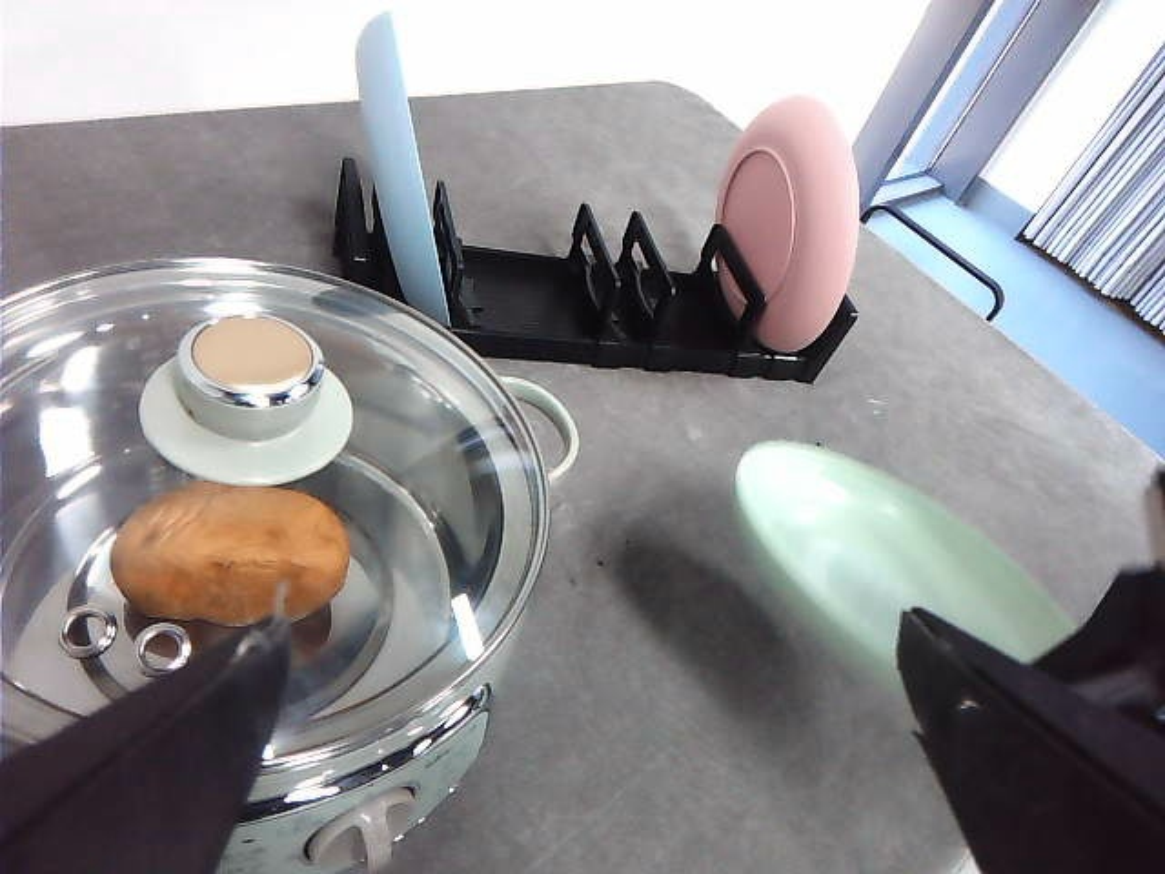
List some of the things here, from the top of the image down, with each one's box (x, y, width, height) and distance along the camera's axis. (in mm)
1. pink plate: [717, 97, 142, 254], 611 mm
2. black dish rack: [333, 158, 524, 224], 687 mm
3. glass pot lid: [0, 259, 548, 509], 436 mm

